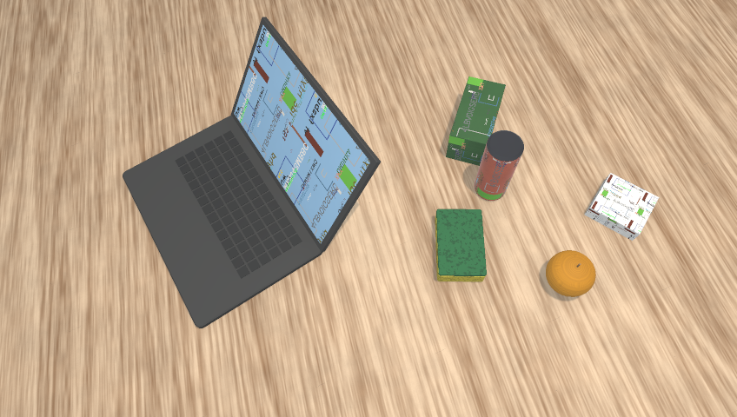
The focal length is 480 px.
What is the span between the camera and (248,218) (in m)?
0.798

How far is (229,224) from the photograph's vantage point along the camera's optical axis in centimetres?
79.6

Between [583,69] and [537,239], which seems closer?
[537,239]

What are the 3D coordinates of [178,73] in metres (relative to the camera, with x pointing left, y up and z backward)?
(0.378, 0.269, -0.960)

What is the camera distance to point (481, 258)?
2.377 ft

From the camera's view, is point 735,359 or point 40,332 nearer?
point 735,359

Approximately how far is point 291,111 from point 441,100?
0.297m

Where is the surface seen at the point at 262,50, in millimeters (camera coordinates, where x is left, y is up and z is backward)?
(173, 256, -784)

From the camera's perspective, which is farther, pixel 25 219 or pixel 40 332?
pixel 25 219

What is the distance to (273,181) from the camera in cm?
82.8

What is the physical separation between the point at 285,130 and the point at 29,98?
0.572 metres

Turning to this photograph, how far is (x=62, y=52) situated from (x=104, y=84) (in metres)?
0.144

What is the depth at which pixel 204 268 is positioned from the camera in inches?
30.09

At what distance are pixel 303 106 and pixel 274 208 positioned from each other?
181 millimetres

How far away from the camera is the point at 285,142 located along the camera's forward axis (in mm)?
782

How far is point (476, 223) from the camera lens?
2.459 feet

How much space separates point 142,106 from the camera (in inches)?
36.56
